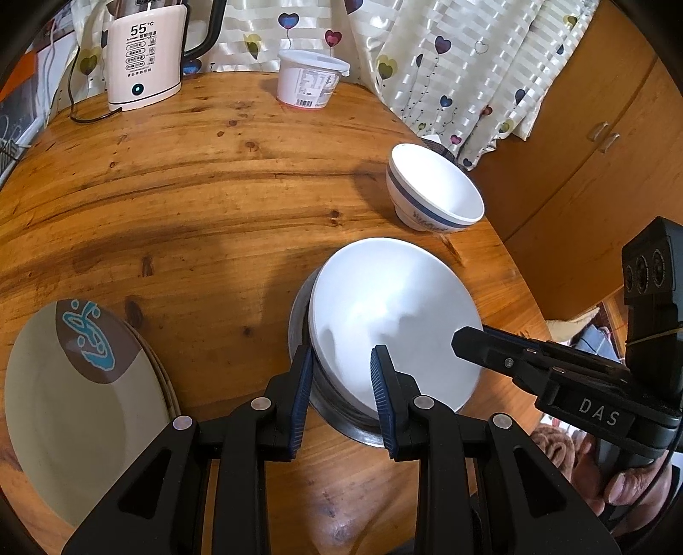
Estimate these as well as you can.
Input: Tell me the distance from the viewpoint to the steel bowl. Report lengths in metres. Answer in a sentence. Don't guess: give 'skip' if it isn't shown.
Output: Measured from the camera, the steel bowl is 0.140 m away.
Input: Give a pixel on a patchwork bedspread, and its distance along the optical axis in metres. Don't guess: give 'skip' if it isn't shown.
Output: skip
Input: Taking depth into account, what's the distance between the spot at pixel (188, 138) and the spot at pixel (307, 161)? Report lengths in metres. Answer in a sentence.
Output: Taking depth into account, the spot at pixel (188, 138) and the spot at pixel (307, 161) are 0.156 m apart.
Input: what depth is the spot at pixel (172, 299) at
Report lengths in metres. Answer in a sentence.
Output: The z-distance from the camera to the spot at pixel (172, 299) is 0.158 m.
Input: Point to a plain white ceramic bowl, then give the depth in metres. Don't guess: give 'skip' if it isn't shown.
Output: (392, 315), 0.174 m
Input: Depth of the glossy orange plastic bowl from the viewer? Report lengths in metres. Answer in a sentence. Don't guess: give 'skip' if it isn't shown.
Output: skip
